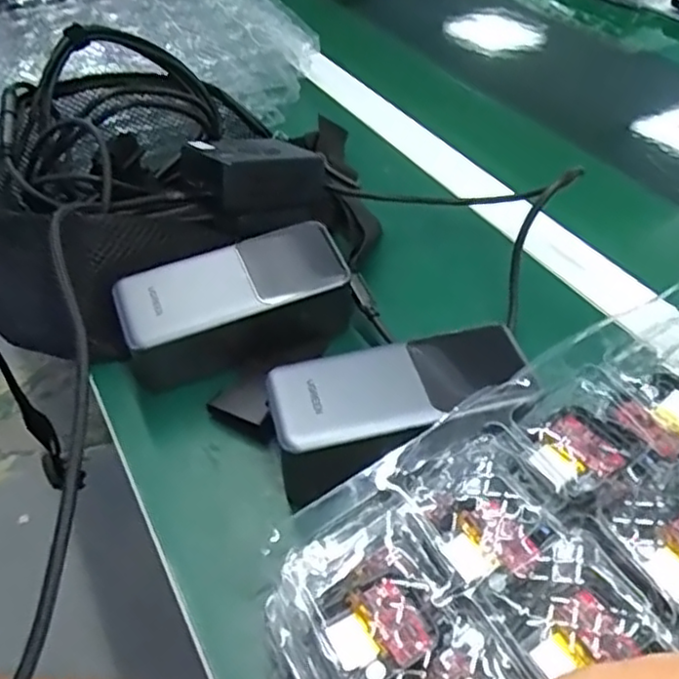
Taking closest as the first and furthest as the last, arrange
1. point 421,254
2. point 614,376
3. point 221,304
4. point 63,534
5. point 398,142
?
point 63,534, point 614,376, point 221,304, point 421,254, point 398,142

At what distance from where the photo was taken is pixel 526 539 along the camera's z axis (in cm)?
26.3

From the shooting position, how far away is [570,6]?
884 millimetres

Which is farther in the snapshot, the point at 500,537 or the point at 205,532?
the point at 205,532

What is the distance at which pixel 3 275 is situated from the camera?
0.414 meters

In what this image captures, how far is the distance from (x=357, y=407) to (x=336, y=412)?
1.1 centimetres

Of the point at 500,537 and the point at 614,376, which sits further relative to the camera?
the point at 614,376

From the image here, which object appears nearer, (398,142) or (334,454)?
(334,454)

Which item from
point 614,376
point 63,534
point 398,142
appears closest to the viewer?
point 63,534

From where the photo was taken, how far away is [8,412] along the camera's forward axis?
4.262ft

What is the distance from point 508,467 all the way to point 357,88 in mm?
502

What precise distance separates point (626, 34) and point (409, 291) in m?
0.601

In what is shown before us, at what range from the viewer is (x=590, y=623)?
0.793 ft

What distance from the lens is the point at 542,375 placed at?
30.6 cm

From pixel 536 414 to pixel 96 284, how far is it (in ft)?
0.859

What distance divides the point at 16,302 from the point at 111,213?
10.0cm

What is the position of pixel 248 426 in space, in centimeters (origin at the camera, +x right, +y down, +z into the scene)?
(-5.1, 4.8, 37.3)

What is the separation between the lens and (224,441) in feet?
1.218

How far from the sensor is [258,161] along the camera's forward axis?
433mm

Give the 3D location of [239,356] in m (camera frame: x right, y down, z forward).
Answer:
(-0.059, 0.010, 0.398)

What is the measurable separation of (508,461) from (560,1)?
824 millimetres

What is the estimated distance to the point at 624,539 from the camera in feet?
0.865

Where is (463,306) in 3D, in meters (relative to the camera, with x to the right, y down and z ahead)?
(0.085, -0.023, 0.464)
